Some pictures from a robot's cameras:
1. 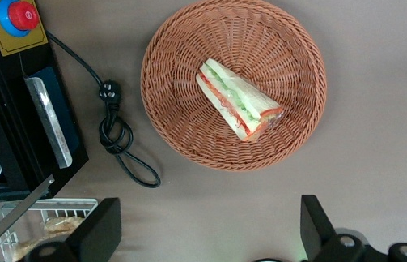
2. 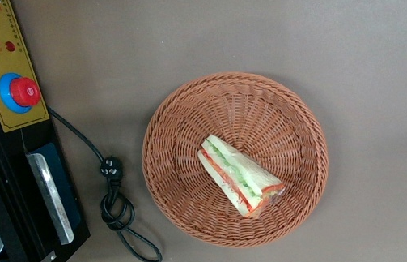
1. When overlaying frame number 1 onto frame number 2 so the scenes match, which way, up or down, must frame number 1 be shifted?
down
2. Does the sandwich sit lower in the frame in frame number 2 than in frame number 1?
yes
